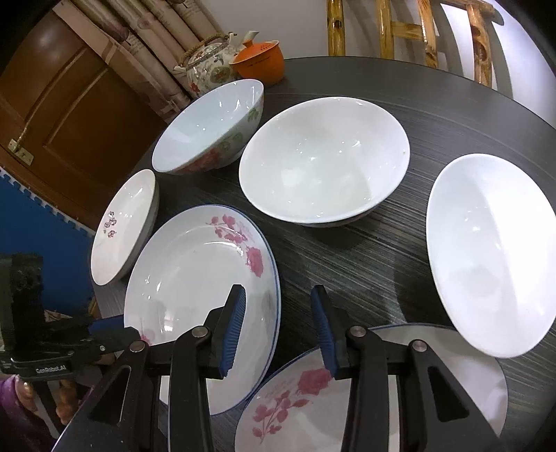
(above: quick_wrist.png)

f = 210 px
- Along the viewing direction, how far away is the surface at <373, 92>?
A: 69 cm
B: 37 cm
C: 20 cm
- C
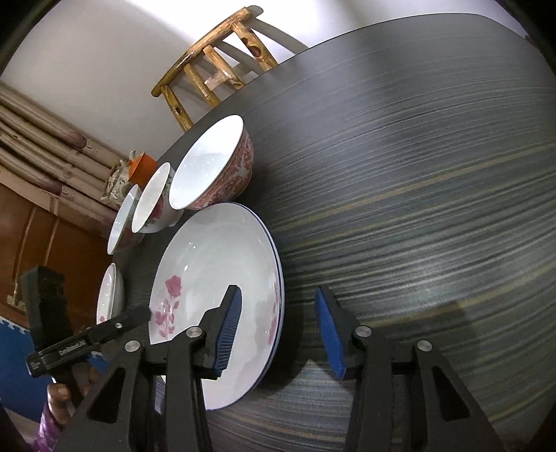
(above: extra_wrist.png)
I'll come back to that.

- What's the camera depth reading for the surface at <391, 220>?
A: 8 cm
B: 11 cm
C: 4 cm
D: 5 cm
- B
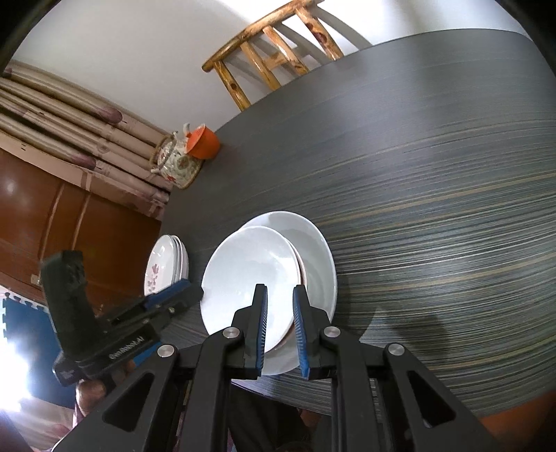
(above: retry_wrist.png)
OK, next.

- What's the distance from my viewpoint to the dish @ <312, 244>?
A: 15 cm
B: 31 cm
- A
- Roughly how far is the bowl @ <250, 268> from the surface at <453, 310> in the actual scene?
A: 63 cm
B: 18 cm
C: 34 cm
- B
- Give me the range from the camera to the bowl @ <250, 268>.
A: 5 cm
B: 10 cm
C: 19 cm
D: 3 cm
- C
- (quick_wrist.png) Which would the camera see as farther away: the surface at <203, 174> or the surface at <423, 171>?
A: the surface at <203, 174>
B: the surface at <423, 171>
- A
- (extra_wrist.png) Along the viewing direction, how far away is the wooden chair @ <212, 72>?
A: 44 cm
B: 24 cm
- A
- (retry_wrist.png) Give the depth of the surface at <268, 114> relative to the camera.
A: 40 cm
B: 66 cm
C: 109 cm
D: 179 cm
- A
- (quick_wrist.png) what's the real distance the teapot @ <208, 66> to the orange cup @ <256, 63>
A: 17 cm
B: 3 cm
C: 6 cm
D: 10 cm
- D
